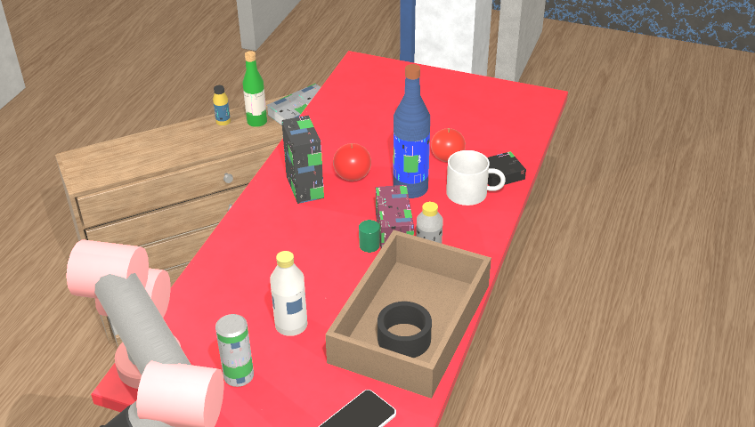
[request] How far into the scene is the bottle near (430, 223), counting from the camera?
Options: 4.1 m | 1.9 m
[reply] 1.9 m
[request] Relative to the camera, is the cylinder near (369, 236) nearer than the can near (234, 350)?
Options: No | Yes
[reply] No
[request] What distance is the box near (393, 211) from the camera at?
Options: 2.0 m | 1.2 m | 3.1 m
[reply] 2.0 m
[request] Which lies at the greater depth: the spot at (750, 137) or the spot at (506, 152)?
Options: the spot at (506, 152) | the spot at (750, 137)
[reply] the spot at (750, 137)
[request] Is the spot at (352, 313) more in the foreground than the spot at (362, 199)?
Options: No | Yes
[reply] Yes
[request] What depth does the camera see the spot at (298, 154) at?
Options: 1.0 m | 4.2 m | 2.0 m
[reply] 2.0 m
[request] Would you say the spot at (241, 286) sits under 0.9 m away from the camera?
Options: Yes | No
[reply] No
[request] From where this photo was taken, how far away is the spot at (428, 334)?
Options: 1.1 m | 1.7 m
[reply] 1.7 m
